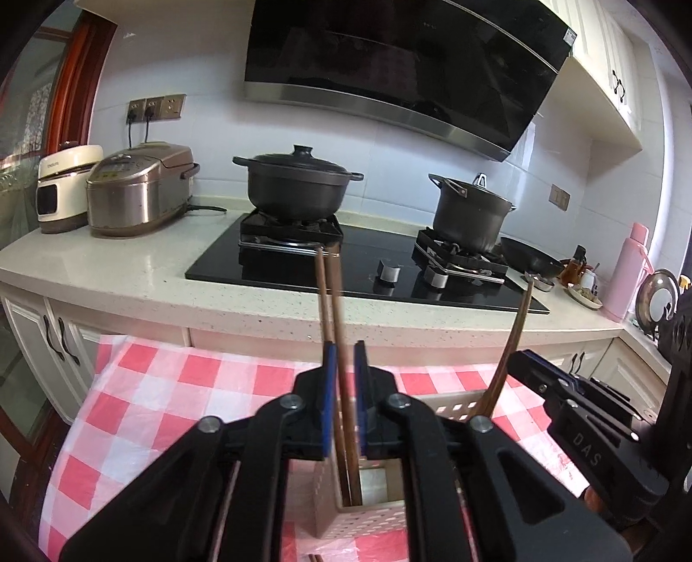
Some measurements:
**From this vantage point, how far off is the point at (312, 274)?**
46.9 centimetres

**distance from the point at (404, 451) to the stone counter at (130, 267)? It may not be in the frame, in which case answer missing.**
50.3 centimetres

**What distance is the red-checked tablecloth at (172, 389) from the camera at? It may not be in the frame, in which case answer missing.**
28.9 centimetres

